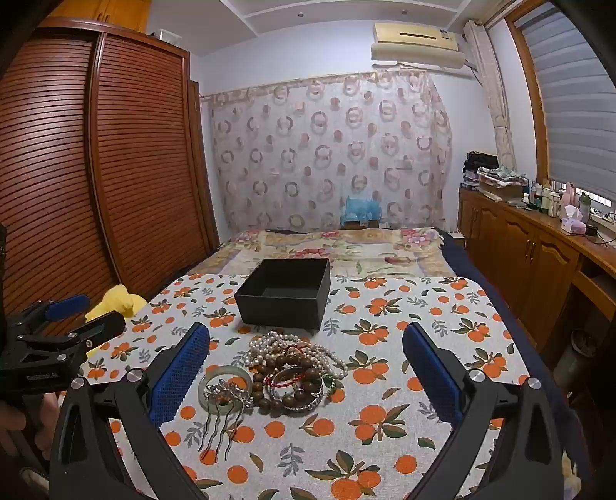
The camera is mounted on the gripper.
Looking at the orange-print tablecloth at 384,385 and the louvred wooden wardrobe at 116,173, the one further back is the louvred wooden wardrobe.
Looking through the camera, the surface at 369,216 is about two hundred six centimetres away.
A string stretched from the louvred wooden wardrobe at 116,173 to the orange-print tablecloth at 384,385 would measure one hundred sixteen centimetres.
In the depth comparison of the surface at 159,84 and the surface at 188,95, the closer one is the surface at 159,84.
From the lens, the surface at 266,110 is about one hundred ninety-two centimetres away.
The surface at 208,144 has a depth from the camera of two hundred ten centimetres.
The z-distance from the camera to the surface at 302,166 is two hundred nine centimetres.
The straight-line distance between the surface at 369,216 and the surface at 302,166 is seventy-seven centimetres.
